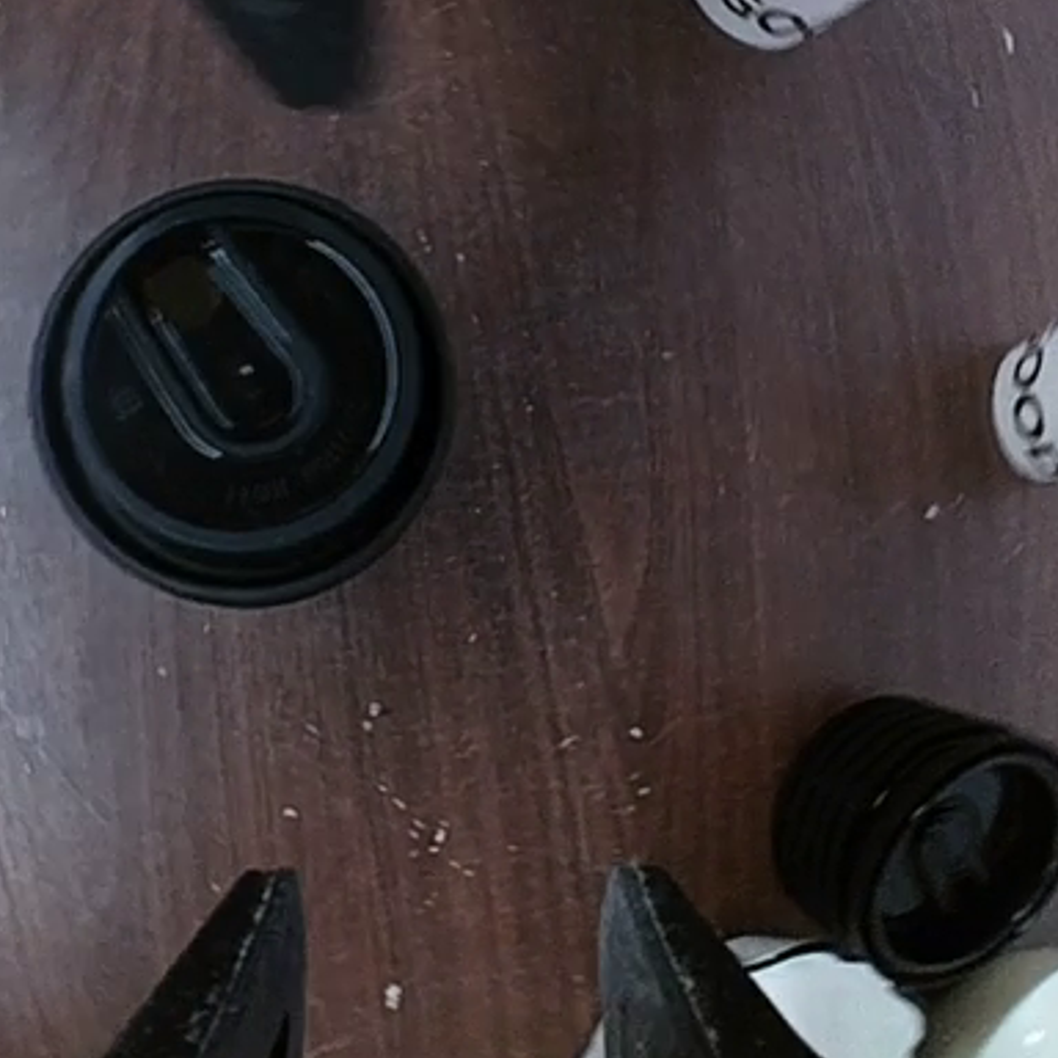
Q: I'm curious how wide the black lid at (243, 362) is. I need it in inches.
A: 3.3 inches
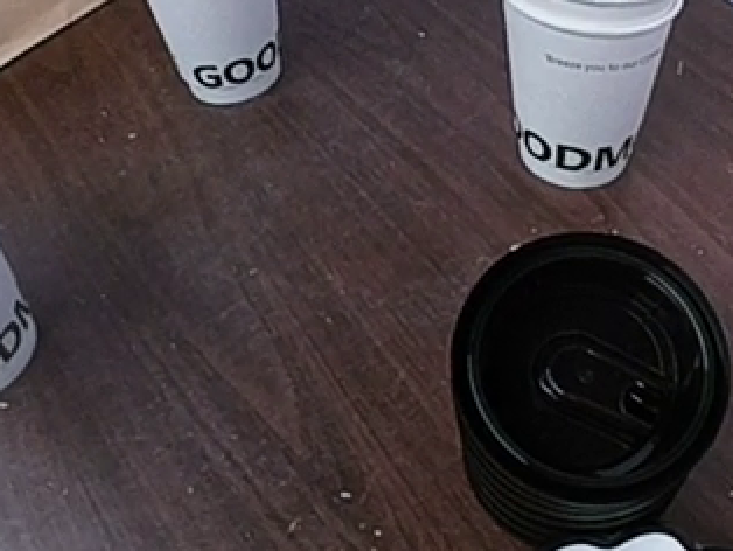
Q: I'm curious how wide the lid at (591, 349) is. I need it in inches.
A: 3.5 inches
